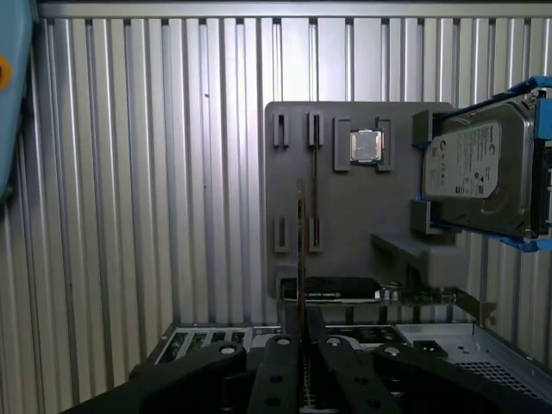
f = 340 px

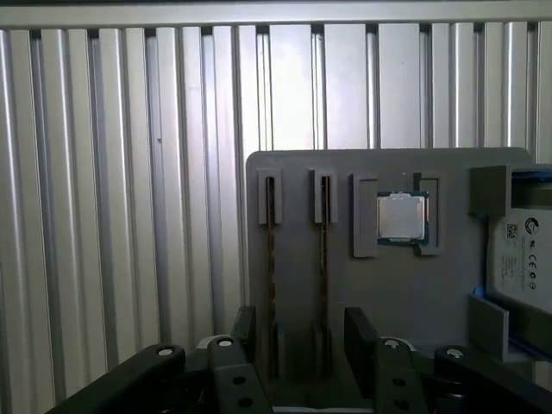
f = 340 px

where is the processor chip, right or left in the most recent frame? Right
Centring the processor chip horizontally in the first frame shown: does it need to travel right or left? Left
